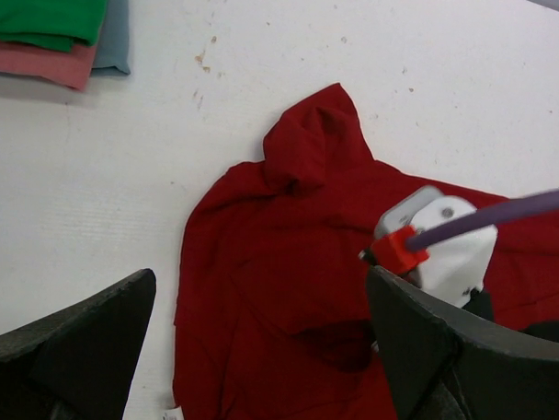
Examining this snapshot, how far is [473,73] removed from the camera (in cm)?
50.1

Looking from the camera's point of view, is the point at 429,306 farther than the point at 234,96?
No

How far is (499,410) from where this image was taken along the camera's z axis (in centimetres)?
6.2

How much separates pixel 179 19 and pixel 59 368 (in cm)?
39.6

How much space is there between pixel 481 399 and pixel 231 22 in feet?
1.411

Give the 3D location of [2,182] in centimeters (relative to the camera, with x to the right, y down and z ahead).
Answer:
(-24.4, -2.4, 31.2)

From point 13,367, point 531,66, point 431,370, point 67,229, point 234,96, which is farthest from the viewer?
point 531,66

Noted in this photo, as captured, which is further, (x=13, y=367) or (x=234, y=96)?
(x=234, y=96)

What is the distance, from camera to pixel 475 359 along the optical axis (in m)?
0.069

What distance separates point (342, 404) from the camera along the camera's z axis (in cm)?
35.5

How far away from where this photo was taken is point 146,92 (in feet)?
1.193

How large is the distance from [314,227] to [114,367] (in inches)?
11.20

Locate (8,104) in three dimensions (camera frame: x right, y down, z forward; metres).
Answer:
(-0.247, -0.096, 0.325)

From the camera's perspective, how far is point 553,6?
22.85 inches

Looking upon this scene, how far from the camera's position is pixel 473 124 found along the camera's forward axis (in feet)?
1.580

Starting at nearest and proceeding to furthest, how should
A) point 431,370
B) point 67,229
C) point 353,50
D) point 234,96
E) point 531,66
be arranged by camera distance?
1. point 431,370
2. point 67,229
3. point 234,96
4. point 353,50
5. point 531,66

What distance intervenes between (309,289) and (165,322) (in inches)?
5.61

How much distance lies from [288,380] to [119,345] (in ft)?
0.881

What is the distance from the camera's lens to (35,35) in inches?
10.97

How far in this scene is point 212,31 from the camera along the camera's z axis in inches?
15.65

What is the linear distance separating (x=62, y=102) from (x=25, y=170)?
2.86 inches

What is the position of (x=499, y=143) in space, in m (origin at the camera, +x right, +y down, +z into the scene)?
(0.304, -0.092, 0.490)

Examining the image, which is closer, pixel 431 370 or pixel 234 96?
pixel 431 370
